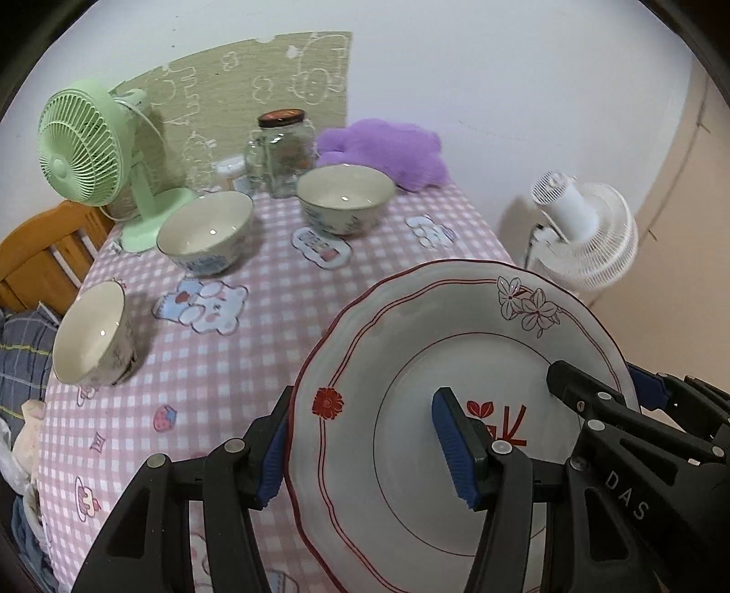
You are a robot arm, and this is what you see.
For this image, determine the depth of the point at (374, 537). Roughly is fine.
From the look of it, the point at (374, 537) is 8 centimetres from the camera.
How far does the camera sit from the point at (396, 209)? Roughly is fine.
In camera coordinates, the point at (396, 209) has a depth of 41 centimetres.
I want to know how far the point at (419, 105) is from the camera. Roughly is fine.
The point at (419, 105) appears at a camera distance of 40 centimetres.
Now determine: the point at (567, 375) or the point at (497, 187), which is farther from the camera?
Ranking the point at (567, 375) and the point at (497, 187) by depth, the farther comes out as the point at (497, 187).
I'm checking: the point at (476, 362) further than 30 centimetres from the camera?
No
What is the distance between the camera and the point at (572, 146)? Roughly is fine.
The point at (572, 146) appears at a camera distance of 48 centimetres.
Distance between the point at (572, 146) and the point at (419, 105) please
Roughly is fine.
Between the point at (572, 146) and the point at (419, 105), the distance is 45 centimetres.
